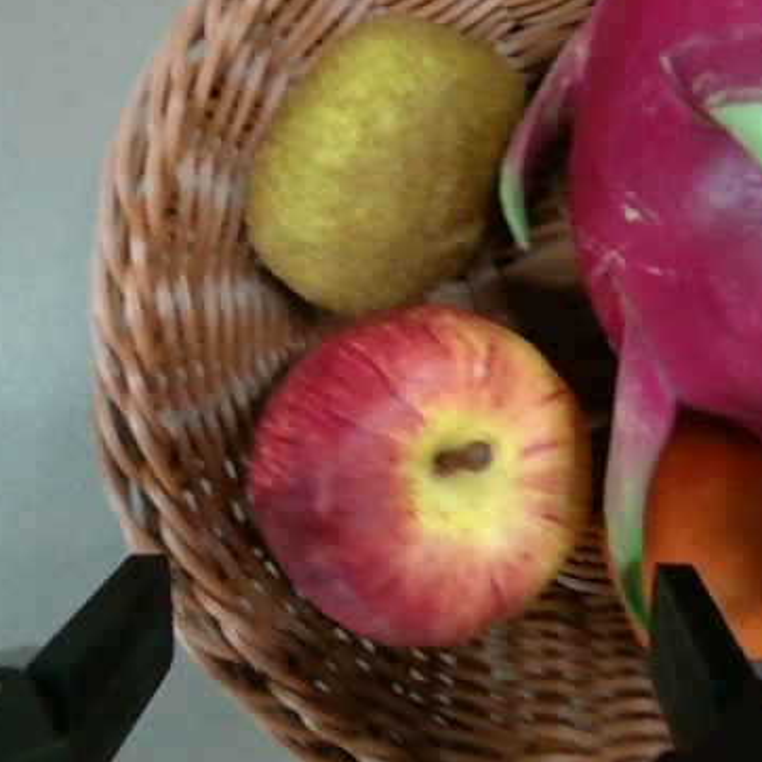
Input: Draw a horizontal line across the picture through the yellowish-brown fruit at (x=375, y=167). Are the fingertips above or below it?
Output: below
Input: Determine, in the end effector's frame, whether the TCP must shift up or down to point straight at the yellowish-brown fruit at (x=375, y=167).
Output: up
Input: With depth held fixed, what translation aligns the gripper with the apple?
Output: 2 millimeters to the right and 29 millimeters up
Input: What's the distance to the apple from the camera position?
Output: 158 millimeters
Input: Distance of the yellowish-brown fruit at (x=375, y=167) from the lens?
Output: 167 millimeters
